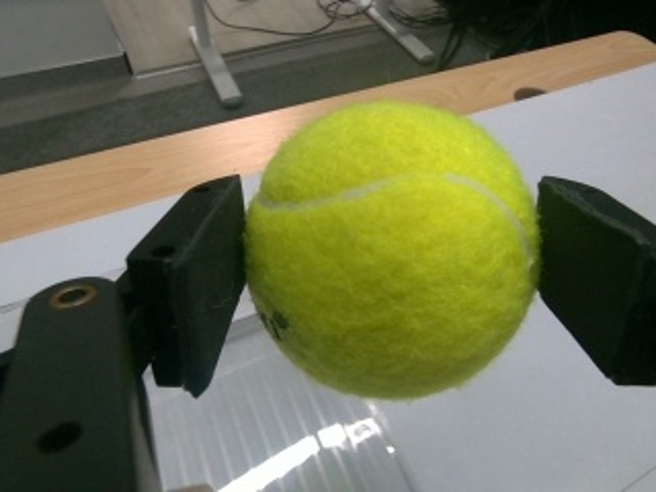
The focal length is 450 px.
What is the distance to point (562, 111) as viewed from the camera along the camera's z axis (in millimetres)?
431

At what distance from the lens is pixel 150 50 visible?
1.794 m

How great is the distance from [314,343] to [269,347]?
0.652 ft

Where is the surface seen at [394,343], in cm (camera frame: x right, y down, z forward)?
(1.1, 1.5, 7.0)

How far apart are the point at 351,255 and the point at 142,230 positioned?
0.962 feet

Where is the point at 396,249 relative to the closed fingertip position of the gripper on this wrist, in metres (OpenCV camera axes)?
(-0.002, 0.005, -0.041)

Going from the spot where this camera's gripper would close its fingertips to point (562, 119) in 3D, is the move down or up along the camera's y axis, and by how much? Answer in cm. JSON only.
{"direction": "up", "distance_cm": 12.0}

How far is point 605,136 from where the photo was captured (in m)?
0.407

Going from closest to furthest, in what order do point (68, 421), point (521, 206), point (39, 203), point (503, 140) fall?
point (68, 421), point (521, 206), point (39, 203), point (503, 140)

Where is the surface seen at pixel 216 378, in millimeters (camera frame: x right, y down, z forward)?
(-62, 74, 254)

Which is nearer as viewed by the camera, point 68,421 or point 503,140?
point 68,421

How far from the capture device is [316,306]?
0.072 metres

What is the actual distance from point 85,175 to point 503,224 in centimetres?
40.3

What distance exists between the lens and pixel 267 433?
0.235m

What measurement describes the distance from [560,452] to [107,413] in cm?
25.1

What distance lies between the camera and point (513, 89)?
0.494 m

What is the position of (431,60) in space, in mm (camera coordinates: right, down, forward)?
(431, -770, 1816)

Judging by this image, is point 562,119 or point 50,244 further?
point 562,119

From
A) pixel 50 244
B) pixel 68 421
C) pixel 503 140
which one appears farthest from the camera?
pixel 503 140

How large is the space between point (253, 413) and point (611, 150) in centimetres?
38.4

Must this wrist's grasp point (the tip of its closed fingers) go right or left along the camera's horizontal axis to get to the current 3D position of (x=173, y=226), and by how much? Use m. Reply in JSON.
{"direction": "left", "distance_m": 0.040}

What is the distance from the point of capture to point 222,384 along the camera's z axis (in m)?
0.252

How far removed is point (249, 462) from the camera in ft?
0.742

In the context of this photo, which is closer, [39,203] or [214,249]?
[214,249]

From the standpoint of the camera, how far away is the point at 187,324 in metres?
0.075

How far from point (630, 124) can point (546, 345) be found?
293mm

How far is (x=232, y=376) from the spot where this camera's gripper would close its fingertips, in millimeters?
180
